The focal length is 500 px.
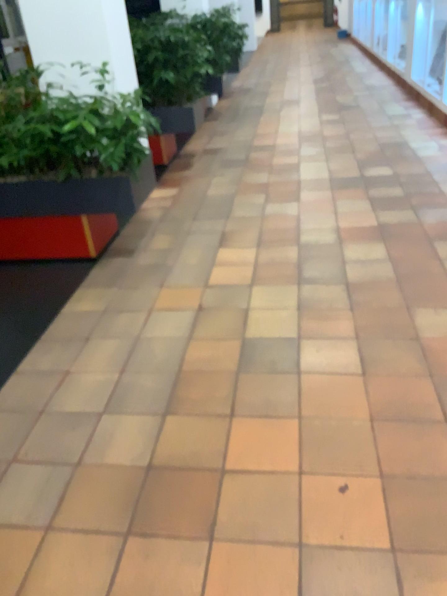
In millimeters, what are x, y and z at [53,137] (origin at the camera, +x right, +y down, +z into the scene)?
(-898, -820, 2678)

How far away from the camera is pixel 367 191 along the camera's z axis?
3.82 metres

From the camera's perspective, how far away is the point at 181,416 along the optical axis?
1.90 metres

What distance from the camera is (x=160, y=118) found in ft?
15.0

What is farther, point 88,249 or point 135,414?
point 88,249

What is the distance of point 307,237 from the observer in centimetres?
319

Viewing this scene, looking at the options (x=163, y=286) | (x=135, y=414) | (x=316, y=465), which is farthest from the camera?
(x=163, y=286)

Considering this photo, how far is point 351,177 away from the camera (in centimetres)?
413

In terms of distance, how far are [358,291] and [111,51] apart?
2402mm

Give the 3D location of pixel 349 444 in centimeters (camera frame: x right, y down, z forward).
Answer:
(43, 52, 170)

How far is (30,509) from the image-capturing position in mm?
1602

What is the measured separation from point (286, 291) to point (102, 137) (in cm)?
131

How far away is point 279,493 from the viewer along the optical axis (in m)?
1.56

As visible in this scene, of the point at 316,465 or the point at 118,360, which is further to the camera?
the point at 118,360

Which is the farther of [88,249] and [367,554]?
[88,249]

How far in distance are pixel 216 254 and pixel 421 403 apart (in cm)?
162

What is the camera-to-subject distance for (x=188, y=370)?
2150 millimetres

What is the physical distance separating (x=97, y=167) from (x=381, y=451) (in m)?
2.03

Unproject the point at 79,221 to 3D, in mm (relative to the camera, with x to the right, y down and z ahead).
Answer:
(-853, -419, 2998)

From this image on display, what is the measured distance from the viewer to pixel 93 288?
286cm

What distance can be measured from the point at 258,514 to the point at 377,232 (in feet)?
6.95

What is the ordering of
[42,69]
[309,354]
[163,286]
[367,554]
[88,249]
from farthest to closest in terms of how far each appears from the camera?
1. [42,69]
2. [88,249]
3. [163,286]
4. [309,354]
5. [367,554]

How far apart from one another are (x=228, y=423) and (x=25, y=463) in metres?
0.73
